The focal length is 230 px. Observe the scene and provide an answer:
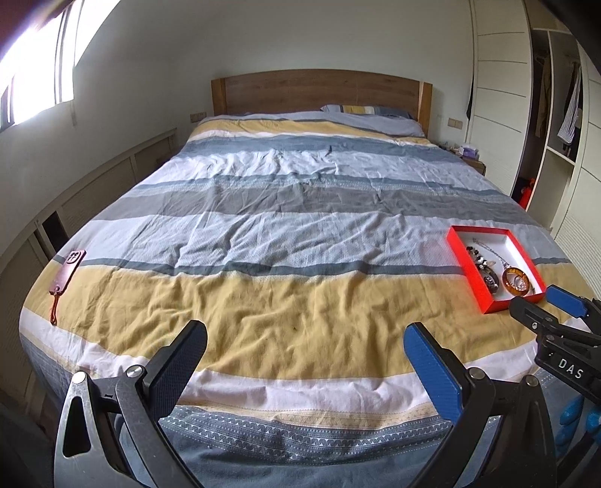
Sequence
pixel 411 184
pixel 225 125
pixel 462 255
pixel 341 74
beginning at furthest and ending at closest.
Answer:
pixel 341 74
pixel 225 125
pixel 411 184
pixel 462 255

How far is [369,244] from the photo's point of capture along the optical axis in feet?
1.450

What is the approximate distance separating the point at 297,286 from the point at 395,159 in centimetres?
83.3

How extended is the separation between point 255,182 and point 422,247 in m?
0.512

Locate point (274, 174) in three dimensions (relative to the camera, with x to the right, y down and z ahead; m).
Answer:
(-0.104, -0.267, 0.729)

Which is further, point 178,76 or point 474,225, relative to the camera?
point 178,76

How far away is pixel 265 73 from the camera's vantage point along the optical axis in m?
1.415

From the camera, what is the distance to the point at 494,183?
1.368m

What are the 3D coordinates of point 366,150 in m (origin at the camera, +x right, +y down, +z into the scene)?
(0.301, -0.520, 1.033)

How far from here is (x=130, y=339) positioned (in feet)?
0.876

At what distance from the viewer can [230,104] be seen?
5.174 ft

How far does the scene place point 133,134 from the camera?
3.872ft

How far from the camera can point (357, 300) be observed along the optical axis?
33.2cm

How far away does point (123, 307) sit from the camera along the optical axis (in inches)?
12.21

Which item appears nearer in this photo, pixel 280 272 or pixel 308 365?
pixel 308 365

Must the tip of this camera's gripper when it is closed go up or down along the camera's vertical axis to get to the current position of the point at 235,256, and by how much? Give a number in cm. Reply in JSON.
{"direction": "up", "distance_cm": 3.2}

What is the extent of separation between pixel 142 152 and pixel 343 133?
4.960 feet

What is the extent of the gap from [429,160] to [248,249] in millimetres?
1026

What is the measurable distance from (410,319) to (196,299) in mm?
328

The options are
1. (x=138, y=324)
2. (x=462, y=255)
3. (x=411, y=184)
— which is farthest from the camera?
(x=411, y=184)

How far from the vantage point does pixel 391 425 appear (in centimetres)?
18.8

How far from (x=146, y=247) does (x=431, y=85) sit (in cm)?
219.7

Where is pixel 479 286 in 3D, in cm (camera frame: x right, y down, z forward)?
(30.7, 5.5, 32.4)

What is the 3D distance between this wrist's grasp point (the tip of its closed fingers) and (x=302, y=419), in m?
0.148

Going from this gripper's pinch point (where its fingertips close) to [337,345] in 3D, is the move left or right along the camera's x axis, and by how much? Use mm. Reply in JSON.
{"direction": "right", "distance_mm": 40}

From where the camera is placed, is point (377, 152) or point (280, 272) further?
point (377, 152)

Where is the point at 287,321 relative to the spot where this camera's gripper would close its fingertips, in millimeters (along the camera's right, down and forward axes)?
(-25, 55, 175)
